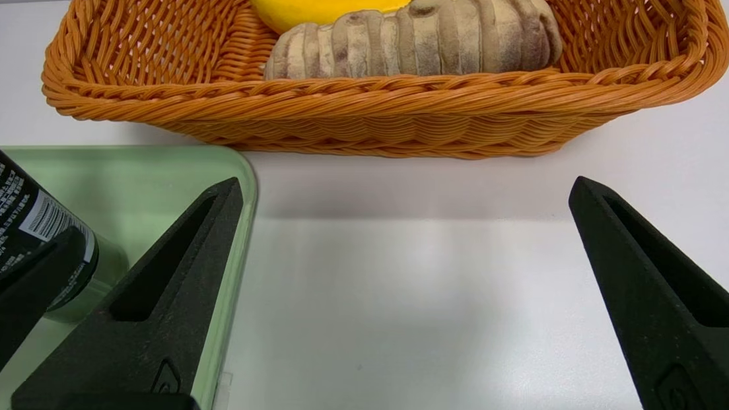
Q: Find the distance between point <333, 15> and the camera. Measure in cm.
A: Approximately 25 cm.
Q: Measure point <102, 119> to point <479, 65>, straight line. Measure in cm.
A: The distance is about 17 cm.
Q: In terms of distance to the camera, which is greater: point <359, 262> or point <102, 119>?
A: Point <359, 262>, it's more distant.
